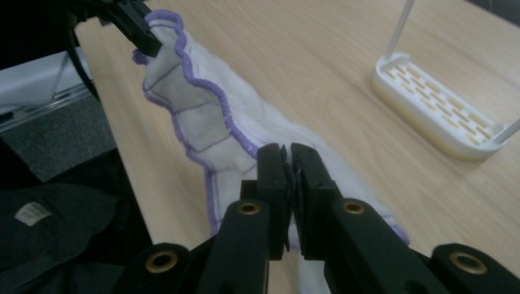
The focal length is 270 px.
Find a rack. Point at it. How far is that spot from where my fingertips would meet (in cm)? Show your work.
Where the fingertips would meet: at (280, 162), depth ≈ 11.2 cm
Rack: at (438, 110), depth ≈ 31.2 cm
Forward = object depth − fingertip depth = 31.2 − 11.2 = 20.0 cm
Right of the fingertips ≈ 20.2 cm
Down from the fingertips ≈ -4.9 cm
Distance = √(forward² + right² + down²) = √(20.0² + 20.2² + (-4.9)²) = 28.8 cm
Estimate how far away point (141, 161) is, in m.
0.303
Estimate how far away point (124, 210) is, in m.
0.343
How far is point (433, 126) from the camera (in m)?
0.294
